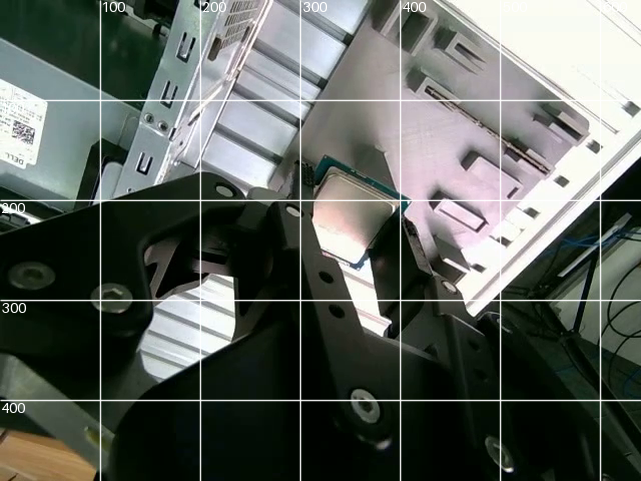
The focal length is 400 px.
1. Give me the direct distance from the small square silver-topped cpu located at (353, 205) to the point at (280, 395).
around 9.3 cm
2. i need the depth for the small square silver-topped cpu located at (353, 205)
around 15.1 cm
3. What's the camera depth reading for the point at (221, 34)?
around 17.6 cm
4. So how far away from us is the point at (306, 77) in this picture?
around 33.4 cm
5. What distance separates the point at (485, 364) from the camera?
around 9.0 cm
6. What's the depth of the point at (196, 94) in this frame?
around 19.2 cm
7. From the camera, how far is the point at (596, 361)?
around 153.9 cm
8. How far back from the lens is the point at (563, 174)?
around 37.7 cm
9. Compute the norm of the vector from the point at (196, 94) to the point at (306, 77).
around 16.3 cm
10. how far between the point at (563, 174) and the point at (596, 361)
around 154.3 cm
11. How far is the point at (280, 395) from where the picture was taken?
around 6.8 cm
